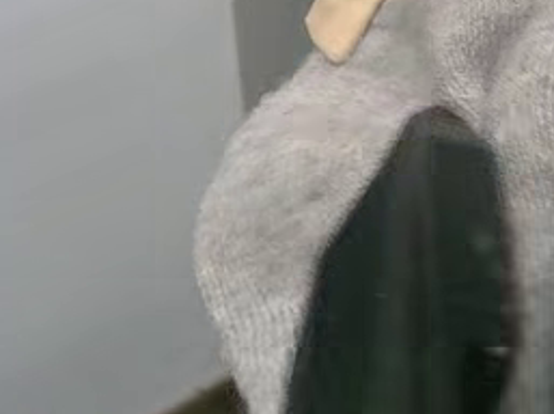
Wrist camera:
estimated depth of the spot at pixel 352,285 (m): 0.072
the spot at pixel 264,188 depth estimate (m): 0.112
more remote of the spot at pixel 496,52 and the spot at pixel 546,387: spot at pixel 496,52
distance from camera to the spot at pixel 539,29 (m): 0.090
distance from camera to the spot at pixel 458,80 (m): 0.102
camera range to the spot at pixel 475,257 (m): 0.070
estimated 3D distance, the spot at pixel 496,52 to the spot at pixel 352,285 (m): 0.040
